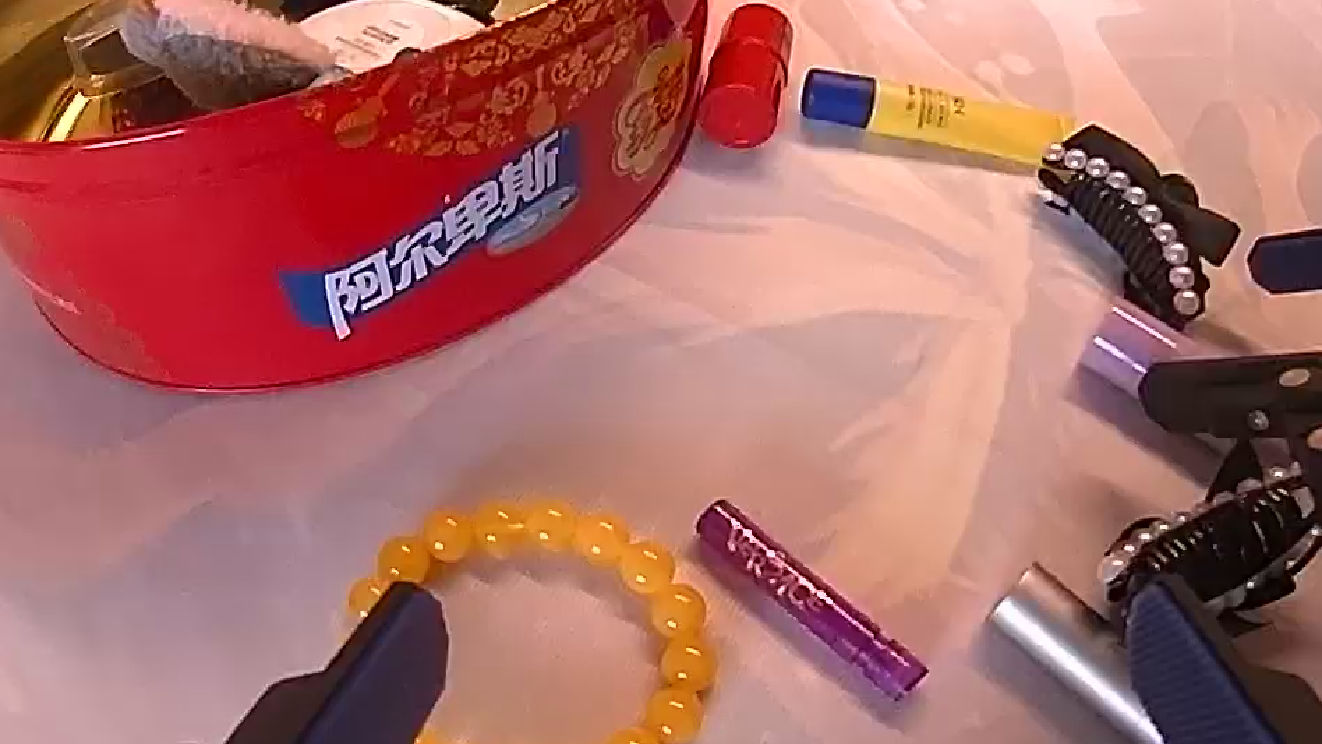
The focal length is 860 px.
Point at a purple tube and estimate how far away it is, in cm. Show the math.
Position in the image: (725, 525)
Endpoints: (703, 511), (912, 687)
Apparent size = √((912 − 703)² + (687 − 511)²) = 273 px
True size ≈ 5.9 cm
Depth = focal length × true size / apparent size = 860 × 5.9 / 273 = 18.6 cm
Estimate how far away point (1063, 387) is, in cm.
22.9
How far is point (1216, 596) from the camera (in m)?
0.169
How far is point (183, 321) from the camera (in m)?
0.168
